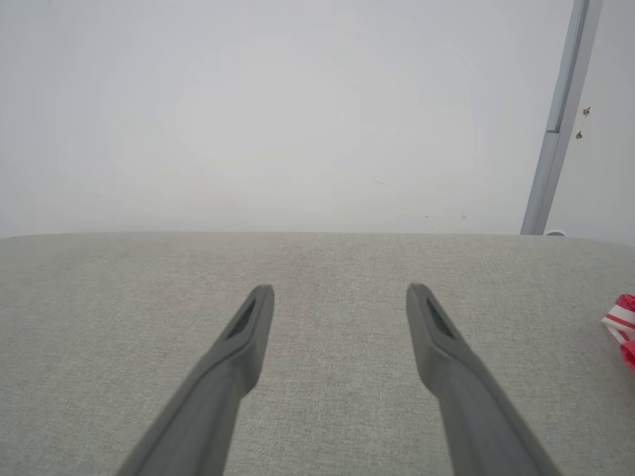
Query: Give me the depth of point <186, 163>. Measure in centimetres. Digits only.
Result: 62.7
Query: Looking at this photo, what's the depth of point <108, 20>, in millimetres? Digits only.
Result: 511
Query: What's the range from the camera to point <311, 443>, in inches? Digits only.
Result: 7.8
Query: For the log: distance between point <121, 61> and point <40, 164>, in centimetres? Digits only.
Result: 30.5
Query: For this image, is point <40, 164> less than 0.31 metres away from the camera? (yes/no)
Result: No.
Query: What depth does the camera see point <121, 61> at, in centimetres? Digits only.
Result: 54.3
